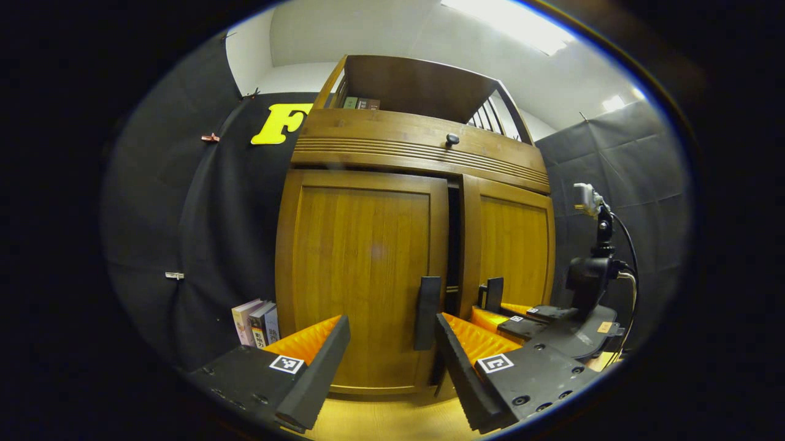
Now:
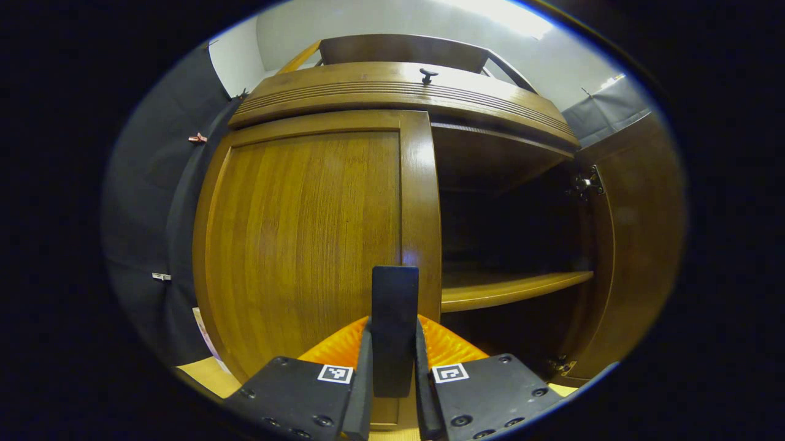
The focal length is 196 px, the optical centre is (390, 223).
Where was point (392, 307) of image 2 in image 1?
[429, 296]
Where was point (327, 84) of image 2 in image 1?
[378, 140]
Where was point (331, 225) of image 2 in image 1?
[392, 254]
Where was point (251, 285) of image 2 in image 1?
[335, 289]
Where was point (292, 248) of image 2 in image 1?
[367, 266]
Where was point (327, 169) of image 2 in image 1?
[387, 219]
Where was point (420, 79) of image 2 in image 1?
[444, 143]
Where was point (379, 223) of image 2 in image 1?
[418, 253]
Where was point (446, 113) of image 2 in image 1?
[460, 177]
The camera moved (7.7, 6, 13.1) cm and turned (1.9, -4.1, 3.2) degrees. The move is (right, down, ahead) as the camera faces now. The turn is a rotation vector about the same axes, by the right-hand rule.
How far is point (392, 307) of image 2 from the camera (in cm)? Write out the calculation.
Match in image 1: (429, 296)
Lens distortion: too large to triangulate
Estimated depth ~ 11.3 cm
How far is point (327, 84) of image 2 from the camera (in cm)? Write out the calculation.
Match in image 1: (378, 140)
Lens distortion: too large to triangulate
Estimated depth ~ 19.2 cm
